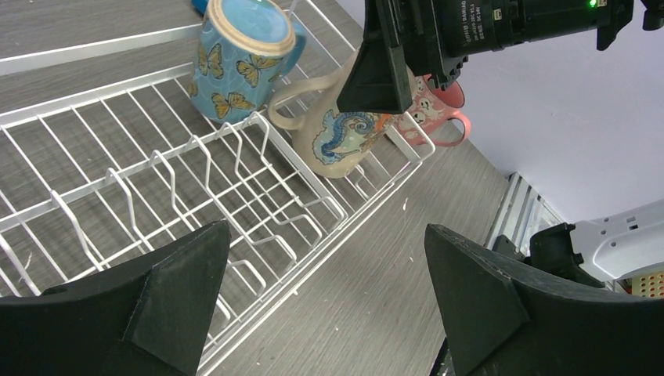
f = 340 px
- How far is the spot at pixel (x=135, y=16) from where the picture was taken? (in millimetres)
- 446 mm
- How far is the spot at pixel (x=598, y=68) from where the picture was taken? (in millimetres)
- 572 mm
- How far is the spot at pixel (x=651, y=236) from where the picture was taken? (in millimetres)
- 359 mm
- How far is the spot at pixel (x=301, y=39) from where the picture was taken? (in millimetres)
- 374 mm
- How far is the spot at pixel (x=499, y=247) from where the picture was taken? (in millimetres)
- 575 mm
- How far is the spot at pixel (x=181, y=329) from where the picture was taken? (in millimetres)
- 102 mm
